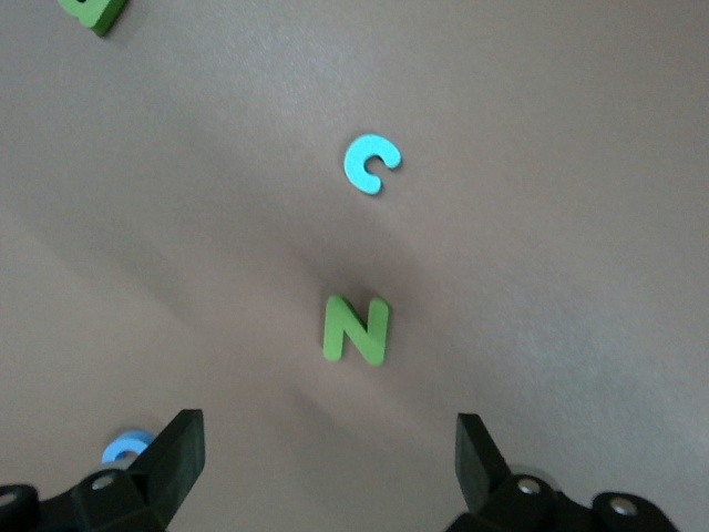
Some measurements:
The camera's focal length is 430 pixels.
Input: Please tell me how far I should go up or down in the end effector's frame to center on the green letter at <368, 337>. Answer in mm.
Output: Up 27 mm.
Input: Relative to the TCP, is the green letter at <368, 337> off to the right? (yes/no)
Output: Yes.
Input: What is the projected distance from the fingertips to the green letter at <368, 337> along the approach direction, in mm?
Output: 42 mm.
